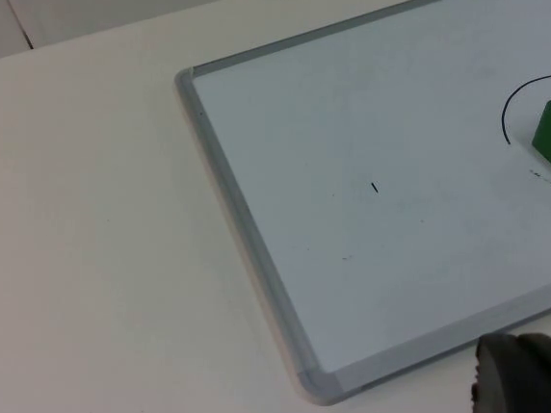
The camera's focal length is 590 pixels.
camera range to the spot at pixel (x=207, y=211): 51.3 cm
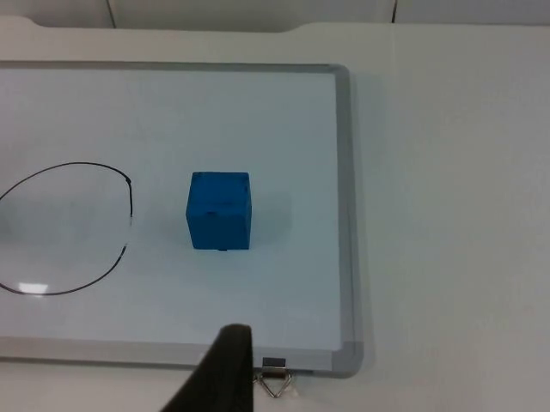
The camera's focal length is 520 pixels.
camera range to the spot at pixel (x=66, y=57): 68.0 cm
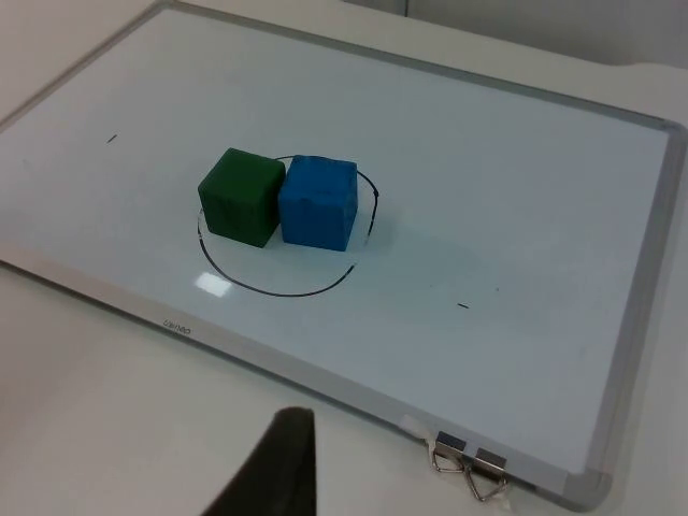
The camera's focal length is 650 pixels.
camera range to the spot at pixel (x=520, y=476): 38.6 cm
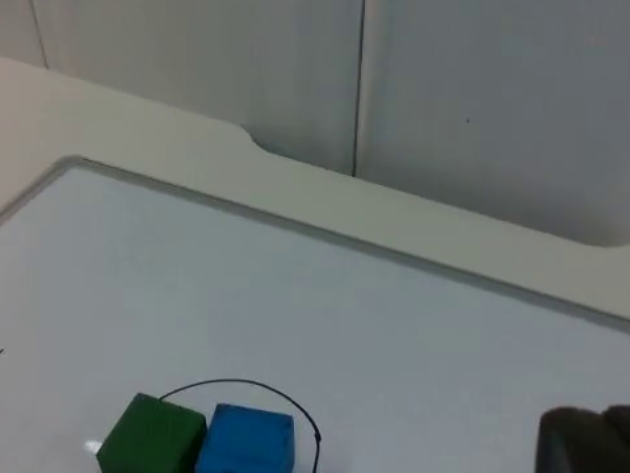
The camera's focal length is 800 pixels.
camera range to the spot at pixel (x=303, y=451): 53.8 cm
